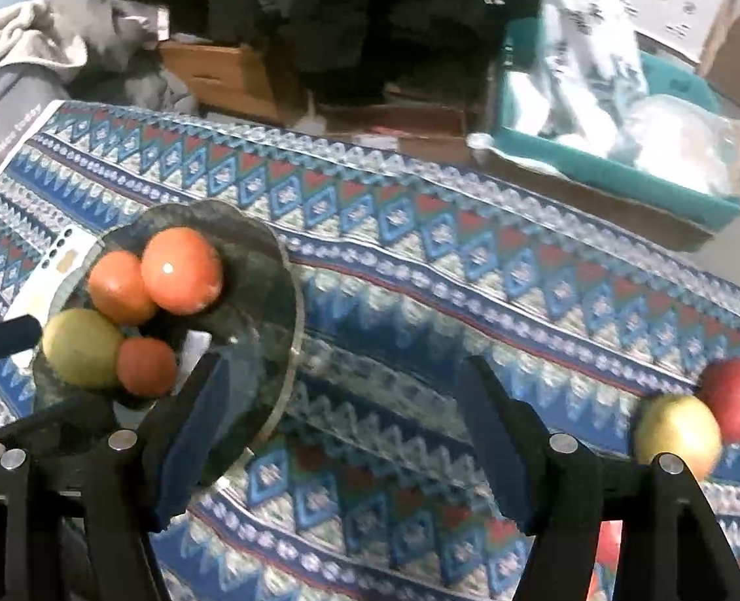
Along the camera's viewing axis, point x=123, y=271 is 11 in out.
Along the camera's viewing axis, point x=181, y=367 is 11 in out.
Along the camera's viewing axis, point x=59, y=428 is 4 in out.
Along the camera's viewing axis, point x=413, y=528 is 9 in out.
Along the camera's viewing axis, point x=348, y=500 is 9 in out.
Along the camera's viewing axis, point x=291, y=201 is 13 in out.
